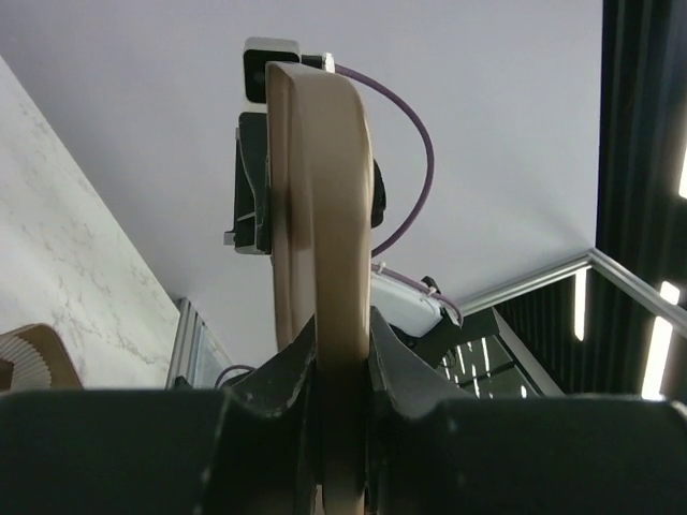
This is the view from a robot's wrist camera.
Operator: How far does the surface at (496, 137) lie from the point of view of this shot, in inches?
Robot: 32.3 in
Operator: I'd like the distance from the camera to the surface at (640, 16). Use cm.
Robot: 192.9 cm
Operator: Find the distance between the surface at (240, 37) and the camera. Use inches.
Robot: 25.5 in
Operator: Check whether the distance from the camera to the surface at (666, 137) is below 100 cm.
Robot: no
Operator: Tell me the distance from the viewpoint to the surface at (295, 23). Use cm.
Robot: 65.2 cm
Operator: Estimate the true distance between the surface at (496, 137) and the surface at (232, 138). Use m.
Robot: 0.500 m
